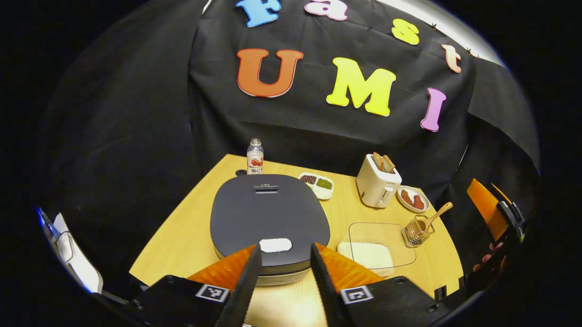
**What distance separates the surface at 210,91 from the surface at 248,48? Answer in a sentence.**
A straight line from the surface at 210,91 to the surface at 248,48 would be 0.312 m long.

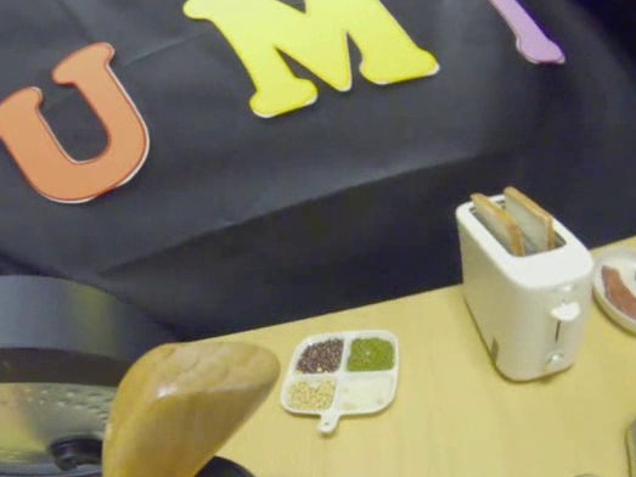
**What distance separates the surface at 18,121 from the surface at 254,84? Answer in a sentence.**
A straight line from the surface at 18,121 to the surface at 254,84 would be 0.452 m long.

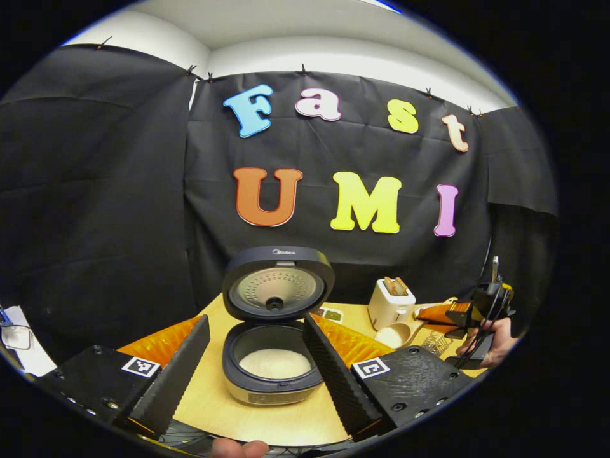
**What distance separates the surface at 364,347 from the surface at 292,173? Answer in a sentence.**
A straight line from the surface at 364,347 to the surface at 292,173 would be 0.903 m long.

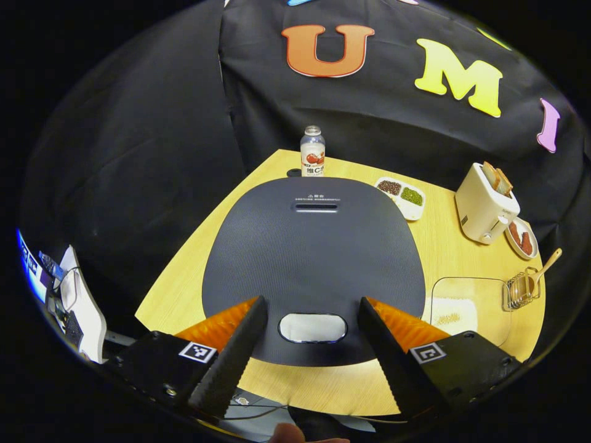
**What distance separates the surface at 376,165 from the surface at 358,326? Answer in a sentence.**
A straight line from the surface at 376,165 to the surface at 358,326 would be 0.691 m long.

